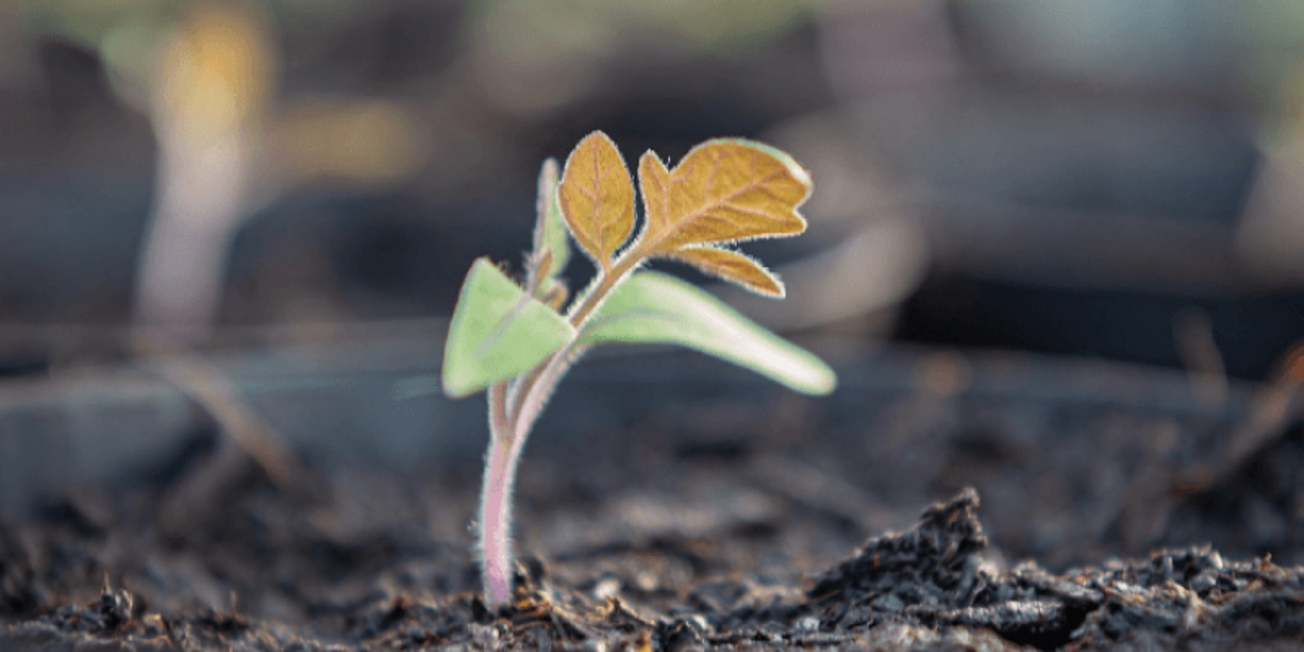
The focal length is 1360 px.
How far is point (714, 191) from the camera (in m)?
0.13
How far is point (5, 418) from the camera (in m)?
0.19
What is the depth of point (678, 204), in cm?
13.2
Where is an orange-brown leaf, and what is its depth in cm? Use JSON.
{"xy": [722, 196], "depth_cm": 12.9}
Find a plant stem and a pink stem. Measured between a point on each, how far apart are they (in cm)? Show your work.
Plant stem: pixel (515, 432), depth ≈ 14.1 cm
Pink stem: pixel (497, 522), depth ≈ 14.5 cm
Offset across the image ≈ 1.0 cm
Depth offset = 14.5 − 14.1 = 0.4 cm
Straight-line distance = √(offset across the image² + depth offset²) = √(1.0² + 0.4²) = 1.1 cm
